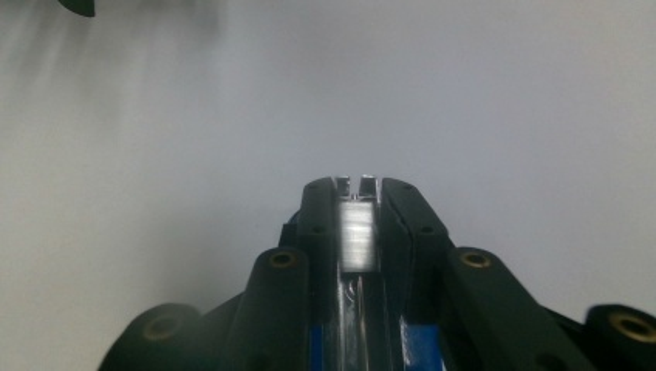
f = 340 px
(1) how far away is the spot at (321,274) from the camera in this shot
Solution: about 73 mm
(2) how far between the spot at (16,178) and the spot at (217,184)
Solution: about 106 mm
(3) Tell me how far into the scene the spot at (79,350) sits, measured from the camera.
Solution: about 128 mm
(4) Assess if the spot at (23,124) is at a larger distance from the camera than the spot at (217,184). Return a boolean.
Solution: true
